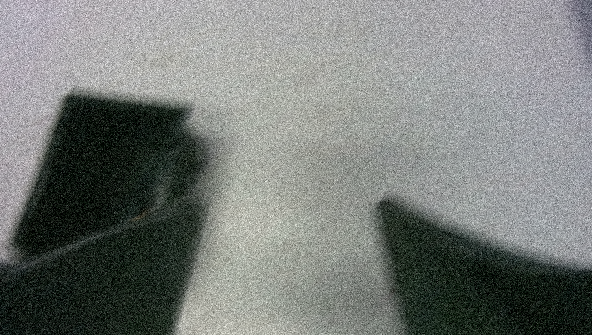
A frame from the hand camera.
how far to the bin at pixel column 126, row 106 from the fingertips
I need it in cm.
My estimate: 20.5 centimeters.

